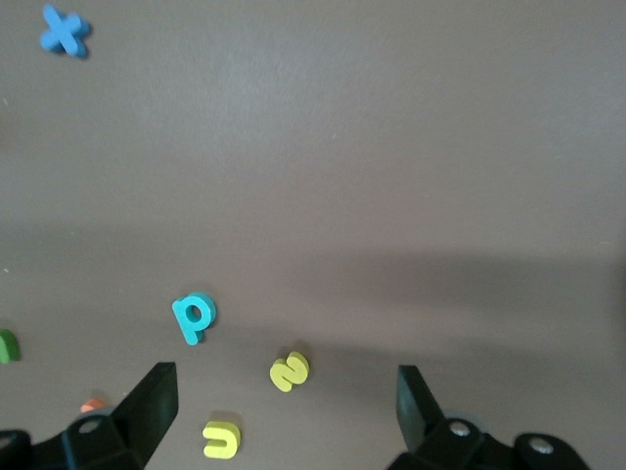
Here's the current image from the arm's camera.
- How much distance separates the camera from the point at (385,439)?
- 9.9 in.
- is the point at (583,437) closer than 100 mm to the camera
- No
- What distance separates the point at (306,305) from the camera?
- About 9.6 in from the camera.
